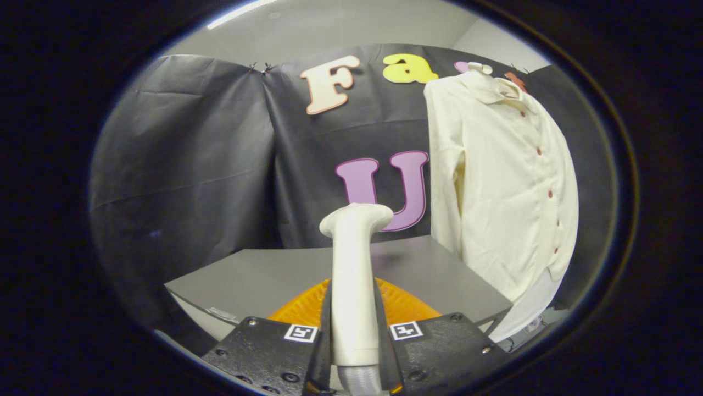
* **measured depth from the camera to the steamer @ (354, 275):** 121 mm
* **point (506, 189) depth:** 218 mm
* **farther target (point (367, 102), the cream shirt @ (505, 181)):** point (367, 102)
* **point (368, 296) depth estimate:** 107 mm
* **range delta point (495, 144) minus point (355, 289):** 112 mm
